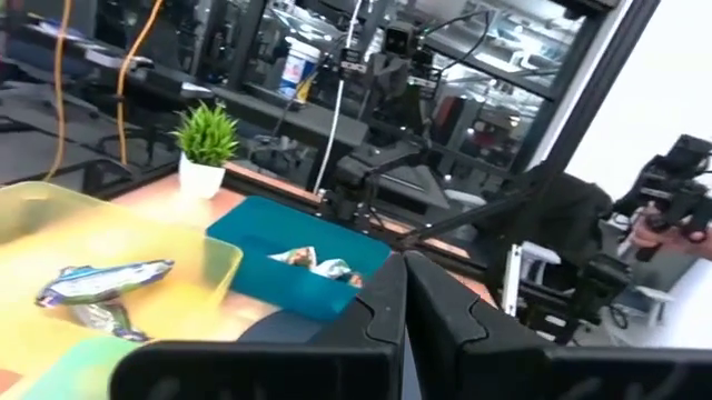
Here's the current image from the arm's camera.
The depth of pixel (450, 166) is 385 cm.
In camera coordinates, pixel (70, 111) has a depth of 337 cm.
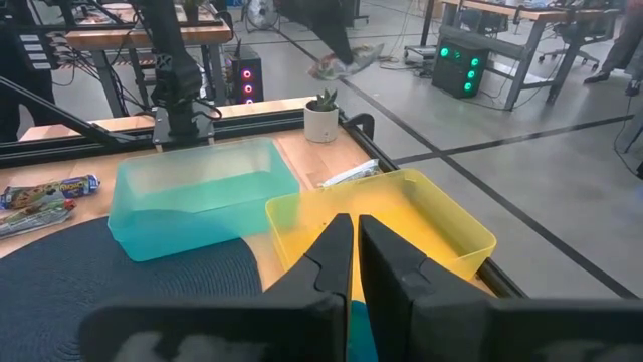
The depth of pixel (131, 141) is 68 cm.
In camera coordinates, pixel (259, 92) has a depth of 284 cm.
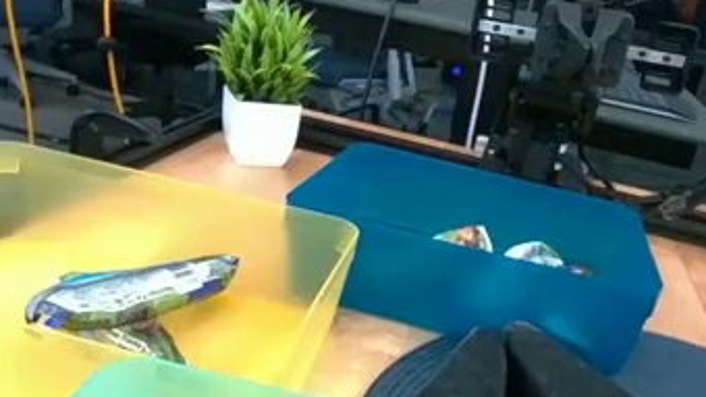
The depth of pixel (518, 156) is 73 cm.
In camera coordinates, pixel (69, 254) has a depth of 47 cm.
